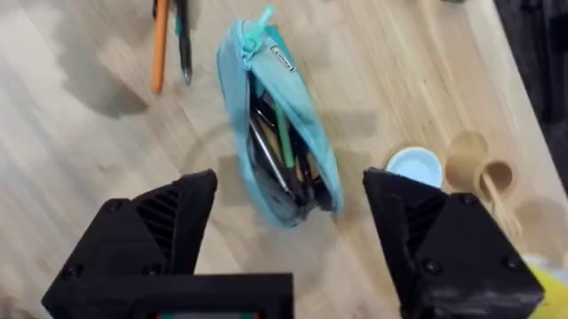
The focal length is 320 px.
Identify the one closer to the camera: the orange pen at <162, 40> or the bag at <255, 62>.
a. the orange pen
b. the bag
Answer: b
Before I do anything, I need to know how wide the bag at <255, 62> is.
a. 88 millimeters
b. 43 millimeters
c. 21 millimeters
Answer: a
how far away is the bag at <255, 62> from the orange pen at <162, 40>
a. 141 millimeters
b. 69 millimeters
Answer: a
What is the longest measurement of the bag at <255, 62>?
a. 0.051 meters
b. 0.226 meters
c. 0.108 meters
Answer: b
